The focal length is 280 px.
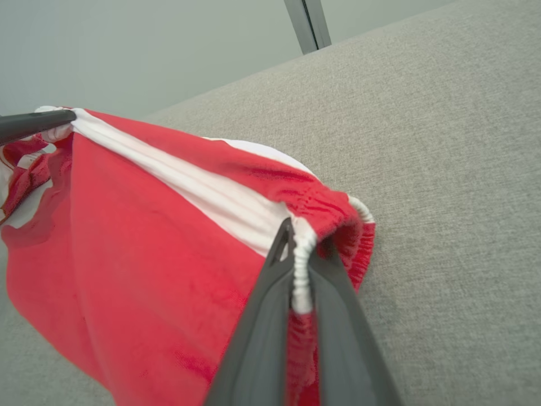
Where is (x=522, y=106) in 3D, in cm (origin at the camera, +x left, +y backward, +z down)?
(-15.5, -15.5, -5.9)

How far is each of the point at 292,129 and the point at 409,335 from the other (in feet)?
0.569

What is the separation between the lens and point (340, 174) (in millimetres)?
181

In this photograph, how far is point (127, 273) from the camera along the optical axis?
0.574ft

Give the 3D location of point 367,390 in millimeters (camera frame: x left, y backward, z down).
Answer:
(-18, -49, 34)

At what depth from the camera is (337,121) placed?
0.711ft

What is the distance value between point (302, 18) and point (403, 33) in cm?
42.7

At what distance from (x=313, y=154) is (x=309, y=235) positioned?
0.132m

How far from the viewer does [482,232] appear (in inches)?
4.91

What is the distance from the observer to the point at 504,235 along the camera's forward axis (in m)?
0.120

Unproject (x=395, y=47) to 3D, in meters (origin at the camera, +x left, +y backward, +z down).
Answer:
(-0.123, -0.262, -0.153)

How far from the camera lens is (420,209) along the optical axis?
5.69 inches

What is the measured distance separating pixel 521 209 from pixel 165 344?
0.188 metres

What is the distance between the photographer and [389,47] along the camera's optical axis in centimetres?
26.8

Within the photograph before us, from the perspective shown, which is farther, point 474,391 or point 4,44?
point 4,44

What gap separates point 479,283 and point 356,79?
199 mm

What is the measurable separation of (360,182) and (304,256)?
10.7 cm

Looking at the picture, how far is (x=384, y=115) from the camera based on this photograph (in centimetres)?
19.9

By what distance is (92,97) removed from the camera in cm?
83.4

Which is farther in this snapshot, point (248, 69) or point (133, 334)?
point (248, 69)

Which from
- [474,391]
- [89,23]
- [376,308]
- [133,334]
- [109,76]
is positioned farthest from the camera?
[109,76]

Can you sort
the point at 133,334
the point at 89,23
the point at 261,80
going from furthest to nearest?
the point at 89,23 > the point at 261,80 > the point at 133,334

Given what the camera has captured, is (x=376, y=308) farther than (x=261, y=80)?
No
